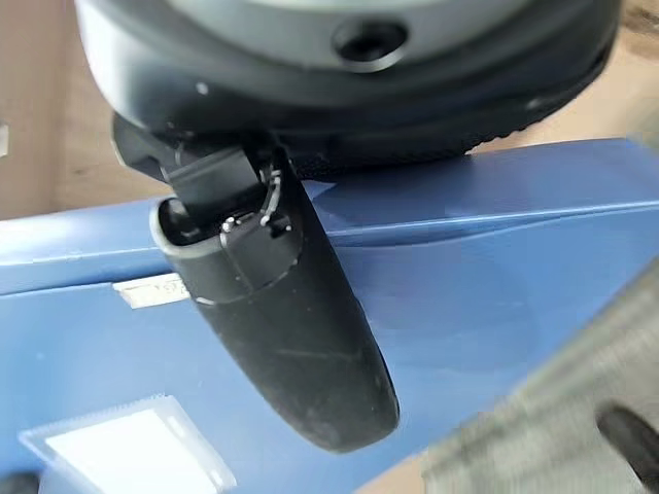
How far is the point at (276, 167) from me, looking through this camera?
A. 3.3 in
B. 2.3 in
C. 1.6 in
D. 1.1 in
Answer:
B.
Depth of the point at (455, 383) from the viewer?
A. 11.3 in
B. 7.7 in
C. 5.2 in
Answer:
C.
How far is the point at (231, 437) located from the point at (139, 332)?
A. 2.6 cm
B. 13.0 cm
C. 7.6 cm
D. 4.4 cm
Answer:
C.
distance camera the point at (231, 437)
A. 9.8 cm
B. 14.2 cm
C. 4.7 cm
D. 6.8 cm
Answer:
B.
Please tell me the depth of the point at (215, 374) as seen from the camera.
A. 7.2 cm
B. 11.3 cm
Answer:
B.
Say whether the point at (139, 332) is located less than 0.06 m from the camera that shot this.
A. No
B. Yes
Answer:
A.
